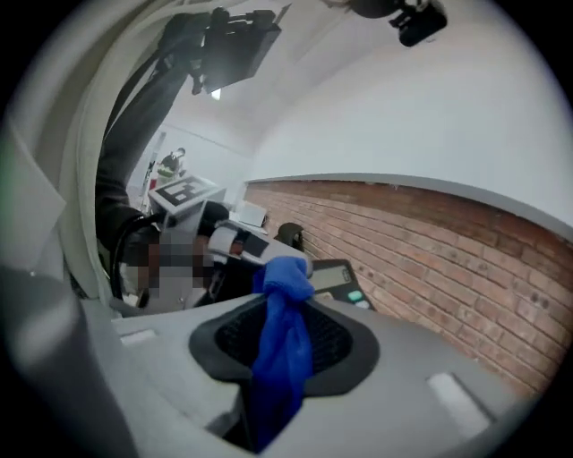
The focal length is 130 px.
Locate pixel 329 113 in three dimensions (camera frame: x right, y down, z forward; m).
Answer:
(0.384, -1.054, 0.978)

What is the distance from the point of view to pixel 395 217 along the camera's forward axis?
1.829 ft

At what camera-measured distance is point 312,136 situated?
3.647 ft

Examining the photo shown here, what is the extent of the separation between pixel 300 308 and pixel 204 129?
14.191 ft

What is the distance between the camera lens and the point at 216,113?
2.669 meters

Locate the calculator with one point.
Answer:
(339, 279)

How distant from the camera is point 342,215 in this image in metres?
0.835

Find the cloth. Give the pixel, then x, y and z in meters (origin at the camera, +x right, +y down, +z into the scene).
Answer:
(282,345), at (-0.003, 0.087, 0.083)

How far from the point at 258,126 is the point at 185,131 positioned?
76.95 inches

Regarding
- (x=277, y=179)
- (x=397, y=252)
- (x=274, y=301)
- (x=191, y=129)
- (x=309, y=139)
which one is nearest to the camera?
(x=274, y=301)

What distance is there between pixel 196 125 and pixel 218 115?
0.617 meters

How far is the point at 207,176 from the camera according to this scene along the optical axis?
315.2 centimetres

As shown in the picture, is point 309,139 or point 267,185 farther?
point 267,185

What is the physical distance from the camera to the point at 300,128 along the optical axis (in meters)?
1.384

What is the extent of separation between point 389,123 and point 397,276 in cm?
77.1

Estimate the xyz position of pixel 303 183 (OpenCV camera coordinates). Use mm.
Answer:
(163, -452, 1304)

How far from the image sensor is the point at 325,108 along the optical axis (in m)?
1.045

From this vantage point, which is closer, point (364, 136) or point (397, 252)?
point (397, 252)

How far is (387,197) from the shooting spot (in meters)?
0.610
